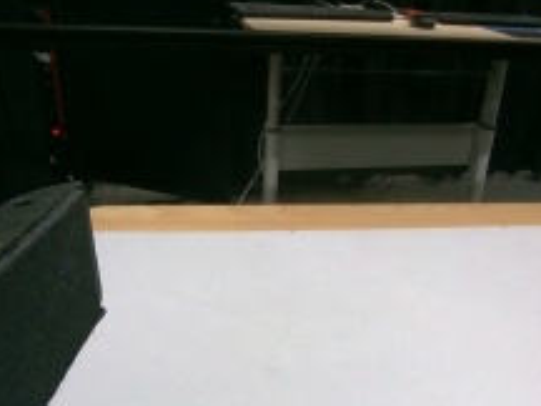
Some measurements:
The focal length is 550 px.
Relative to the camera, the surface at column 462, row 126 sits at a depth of 78.3 inches.
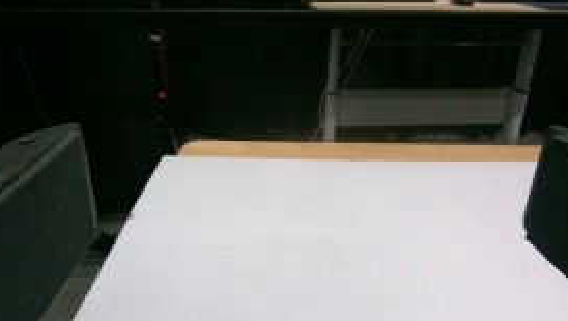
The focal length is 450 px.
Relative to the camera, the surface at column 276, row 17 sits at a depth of 44.6 inches.
